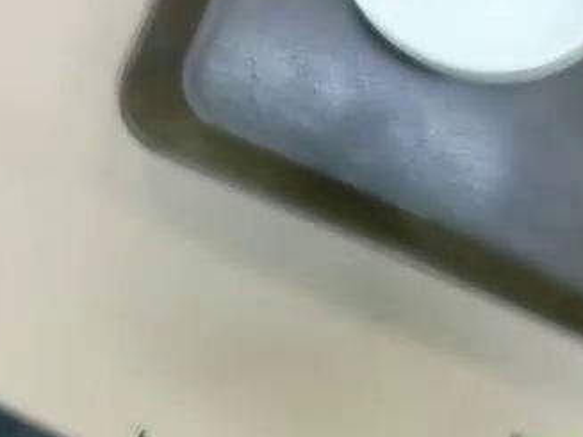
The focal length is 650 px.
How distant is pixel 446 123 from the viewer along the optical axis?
0.273 metres

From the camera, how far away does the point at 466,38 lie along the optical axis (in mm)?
228

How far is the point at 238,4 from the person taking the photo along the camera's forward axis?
269mm

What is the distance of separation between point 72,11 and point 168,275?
13.3cm

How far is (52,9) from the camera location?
11.12 inches

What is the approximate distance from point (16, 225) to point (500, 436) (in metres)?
0.261

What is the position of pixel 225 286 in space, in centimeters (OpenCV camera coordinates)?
(-3.0, 3.1, 29.6)

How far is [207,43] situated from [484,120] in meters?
0.124

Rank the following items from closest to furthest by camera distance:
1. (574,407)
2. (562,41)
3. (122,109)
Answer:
(562,41) → (122,109) → (574,407)

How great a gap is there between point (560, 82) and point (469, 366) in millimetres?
139

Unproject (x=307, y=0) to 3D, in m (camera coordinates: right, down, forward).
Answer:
(0.006, -0.094, 0.269)

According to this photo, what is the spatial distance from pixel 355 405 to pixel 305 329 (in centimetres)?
4.6

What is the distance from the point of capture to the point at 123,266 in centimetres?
29.7

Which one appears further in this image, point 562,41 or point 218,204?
point 218,204

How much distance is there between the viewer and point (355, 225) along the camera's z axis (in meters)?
0.266

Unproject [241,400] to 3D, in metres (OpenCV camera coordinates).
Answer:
(-0.025, 0.087, 0.303)

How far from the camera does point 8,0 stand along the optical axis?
0.928 feet

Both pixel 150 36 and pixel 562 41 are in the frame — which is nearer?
pixel 562 41

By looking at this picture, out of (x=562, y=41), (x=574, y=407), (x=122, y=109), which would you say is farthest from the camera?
(x=574, y=407)

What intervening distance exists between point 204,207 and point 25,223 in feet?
0.296

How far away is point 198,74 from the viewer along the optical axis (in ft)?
0.890

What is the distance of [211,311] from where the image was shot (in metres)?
0.298

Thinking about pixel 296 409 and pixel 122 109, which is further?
pixel 296 409
